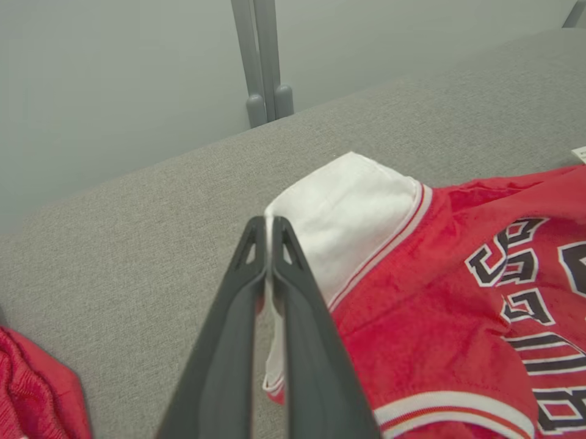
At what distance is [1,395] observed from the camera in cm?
17.7

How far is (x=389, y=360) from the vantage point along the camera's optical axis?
19.4 cm

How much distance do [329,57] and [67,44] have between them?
500 millimetres

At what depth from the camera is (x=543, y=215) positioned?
8.67 inches

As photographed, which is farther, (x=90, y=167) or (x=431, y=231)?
(x=90, y=167)

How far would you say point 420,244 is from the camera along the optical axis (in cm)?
20.4

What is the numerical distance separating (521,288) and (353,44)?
1.999 ft

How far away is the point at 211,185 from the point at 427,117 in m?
0.265

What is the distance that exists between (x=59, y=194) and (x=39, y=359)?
519 mm

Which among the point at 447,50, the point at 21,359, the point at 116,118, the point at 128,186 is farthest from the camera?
the point at 447,50

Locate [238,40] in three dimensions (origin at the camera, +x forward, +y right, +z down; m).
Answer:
(0.535, -0.099, -0.334)

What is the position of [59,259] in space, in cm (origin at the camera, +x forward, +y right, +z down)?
(27.3, -23.4, 4.1)

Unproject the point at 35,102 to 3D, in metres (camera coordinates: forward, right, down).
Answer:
(0.446, -0.438, -0.200)

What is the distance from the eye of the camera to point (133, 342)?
8.87 inches

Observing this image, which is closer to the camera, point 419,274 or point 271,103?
point 419,274

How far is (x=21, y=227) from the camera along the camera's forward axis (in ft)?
1.010

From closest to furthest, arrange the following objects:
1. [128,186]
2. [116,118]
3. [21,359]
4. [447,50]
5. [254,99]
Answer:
[21,359]
[128,186]
[116,118]
[254,99]
[447,50]

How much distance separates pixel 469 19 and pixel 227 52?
612 mm

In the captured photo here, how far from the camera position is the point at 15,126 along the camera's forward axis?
17.95 inches

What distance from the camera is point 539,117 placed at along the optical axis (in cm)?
35.6

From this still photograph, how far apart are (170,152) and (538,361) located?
0.660 metres

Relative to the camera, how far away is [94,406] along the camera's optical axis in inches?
7.90
